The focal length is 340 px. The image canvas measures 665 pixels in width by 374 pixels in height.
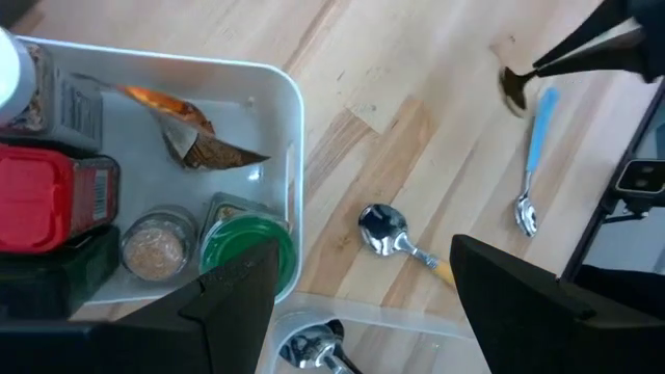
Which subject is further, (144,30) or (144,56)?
(144,30)

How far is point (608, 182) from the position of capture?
1.299 ft

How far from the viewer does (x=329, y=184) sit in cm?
28.8

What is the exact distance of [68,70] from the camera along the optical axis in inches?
6.85

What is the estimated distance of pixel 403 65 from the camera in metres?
0.303

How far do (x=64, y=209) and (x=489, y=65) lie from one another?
35.7 cm

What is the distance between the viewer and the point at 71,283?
0.166 m

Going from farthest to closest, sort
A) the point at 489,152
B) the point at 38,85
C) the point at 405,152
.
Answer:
1. the point at 489,152
2. the point at 405,152
3. the point at 38,85

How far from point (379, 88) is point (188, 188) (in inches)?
7.06

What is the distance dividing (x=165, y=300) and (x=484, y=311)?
7.5cm

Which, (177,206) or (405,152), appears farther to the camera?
(405,152)

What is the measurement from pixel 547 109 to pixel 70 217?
1.341ft

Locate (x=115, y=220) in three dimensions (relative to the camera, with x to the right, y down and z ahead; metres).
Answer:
(-0.156, 0.022, 0.238)

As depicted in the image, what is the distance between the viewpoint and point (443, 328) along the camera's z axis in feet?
1.015

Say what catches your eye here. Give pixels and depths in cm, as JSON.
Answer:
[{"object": "white bin", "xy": [286, 135], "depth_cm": 21.8}]

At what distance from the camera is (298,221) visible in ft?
0.643

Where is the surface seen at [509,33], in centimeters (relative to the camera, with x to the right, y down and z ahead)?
(17.7, -15.9, 33.8)

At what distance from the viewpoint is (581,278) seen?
38.7 cm
